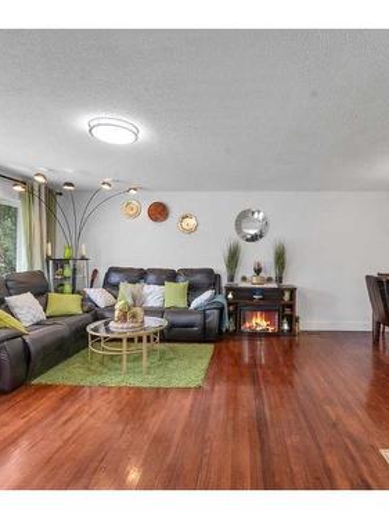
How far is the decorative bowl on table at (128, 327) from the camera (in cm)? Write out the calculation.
Edges: (107, 325), (144, 327)
Physical size ≈ 36.6 cm
Size in pixels = √((144 - 107)² + (327 - 325)²) = 37 px
Focal length ≈ 300 px
Distance from the camera = focal length × physical size / size in pixels = 300 × 36.6 / 37 = 296.8 cm
